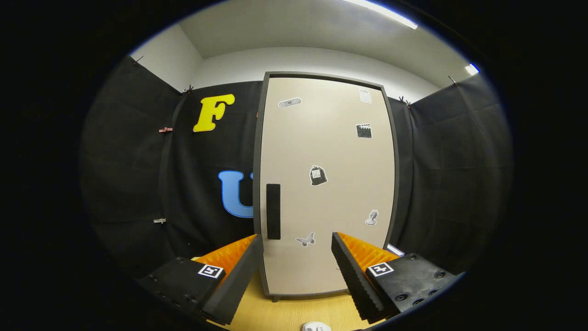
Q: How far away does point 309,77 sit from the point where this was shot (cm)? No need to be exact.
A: 36 cm.
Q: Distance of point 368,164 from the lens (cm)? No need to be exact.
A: 34 cm.
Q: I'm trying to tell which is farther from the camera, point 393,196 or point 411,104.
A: Point 411,104.
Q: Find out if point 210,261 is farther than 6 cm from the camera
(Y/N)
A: Y.
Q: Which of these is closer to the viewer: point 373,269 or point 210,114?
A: Point 373,269.
